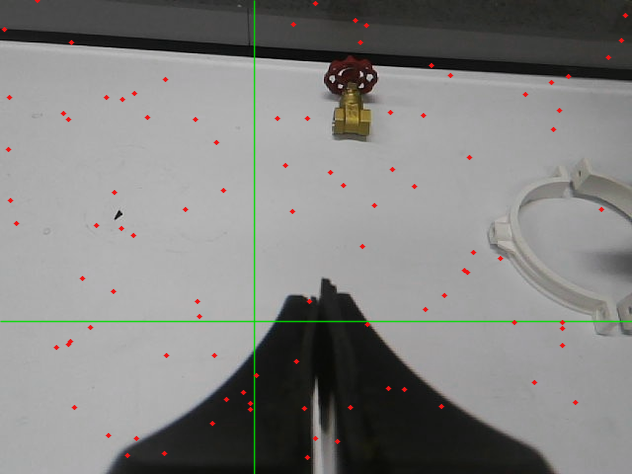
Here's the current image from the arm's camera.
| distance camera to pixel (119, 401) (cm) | 29.7 |
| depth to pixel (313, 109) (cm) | 48.6 |
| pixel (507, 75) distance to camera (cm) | 54.6 |
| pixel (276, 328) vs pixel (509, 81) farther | pixel (509, 81) |
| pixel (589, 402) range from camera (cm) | 31.6 |
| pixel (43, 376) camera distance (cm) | 30.2 |
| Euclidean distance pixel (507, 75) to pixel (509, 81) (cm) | 1.1 |
